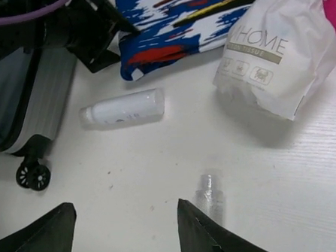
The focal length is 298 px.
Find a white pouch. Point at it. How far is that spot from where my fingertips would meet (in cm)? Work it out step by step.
Where the fingertips would meet: pixel (125, 208), depth ≈ 14.9 cm
White pouch: pixel (277, 49), depth ≈ 32.6 cm
Forward = object depth - fingertip depth = 32.6 - 14.9 = 17.7 cm
Right of the fingertips ≈ 16.2 cm
Down from the fingertips ≈ -15.1 cm
Distance = √(forward² + right² + down²) = √(17.7² + 16.2² + (-15.1)²) = 28.4 cm
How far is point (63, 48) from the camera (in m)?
0.577
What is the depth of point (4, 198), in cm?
65.5
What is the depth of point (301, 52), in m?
0.321
